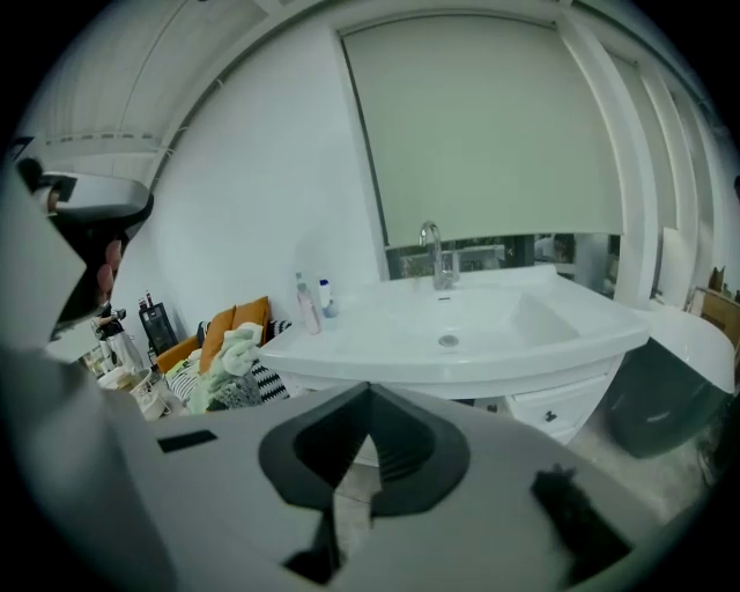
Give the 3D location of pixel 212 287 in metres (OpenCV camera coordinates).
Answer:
(-1.386, -0.084, 1.182)

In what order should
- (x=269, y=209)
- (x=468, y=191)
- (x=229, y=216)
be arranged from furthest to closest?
(x=229, y=216) → (x=269, y=209) → (x=468, y=191)

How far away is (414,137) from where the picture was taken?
0.653m

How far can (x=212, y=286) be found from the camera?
1.176 metres

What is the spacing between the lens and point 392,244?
34.12 inches

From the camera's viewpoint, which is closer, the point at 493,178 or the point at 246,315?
the point at 493,178

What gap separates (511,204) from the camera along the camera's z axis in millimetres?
640

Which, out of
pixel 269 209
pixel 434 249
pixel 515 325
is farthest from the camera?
pixel 269 209

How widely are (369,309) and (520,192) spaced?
90.3 centimetres

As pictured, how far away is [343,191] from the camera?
68.0cm

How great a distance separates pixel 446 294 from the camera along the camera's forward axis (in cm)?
60.8

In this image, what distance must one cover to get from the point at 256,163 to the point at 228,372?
1.107m

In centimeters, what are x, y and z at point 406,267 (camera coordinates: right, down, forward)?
(17.3, -15.3, 89.0)

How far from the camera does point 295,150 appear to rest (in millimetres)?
662

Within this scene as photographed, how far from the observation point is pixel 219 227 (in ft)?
3.112

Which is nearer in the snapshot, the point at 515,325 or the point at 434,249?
the point at 515,325

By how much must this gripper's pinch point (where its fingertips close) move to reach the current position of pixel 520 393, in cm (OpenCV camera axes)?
(33.1, 15.9, 17.7)

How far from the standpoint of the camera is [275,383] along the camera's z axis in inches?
29.77

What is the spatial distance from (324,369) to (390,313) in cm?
34.2

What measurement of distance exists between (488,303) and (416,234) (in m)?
0.471

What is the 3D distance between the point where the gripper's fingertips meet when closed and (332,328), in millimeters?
460

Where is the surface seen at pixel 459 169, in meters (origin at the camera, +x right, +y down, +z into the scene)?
(0.403, -0.597, 0.657)

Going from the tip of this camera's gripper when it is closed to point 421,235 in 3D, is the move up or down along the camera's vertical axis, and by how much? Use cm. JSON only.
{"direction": "up", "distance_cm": 24.1}

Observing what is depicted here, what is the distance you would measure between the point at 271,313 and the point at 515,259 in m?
1.514

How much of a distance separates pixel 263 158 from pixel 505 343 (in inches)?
54.11

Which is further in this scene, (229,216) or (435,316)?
(229,216)

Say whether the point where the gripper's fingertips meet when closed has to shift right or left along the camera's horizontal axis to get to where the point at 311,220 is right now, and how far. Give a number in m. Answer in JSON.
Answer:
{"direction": "left", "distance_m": 0.286}
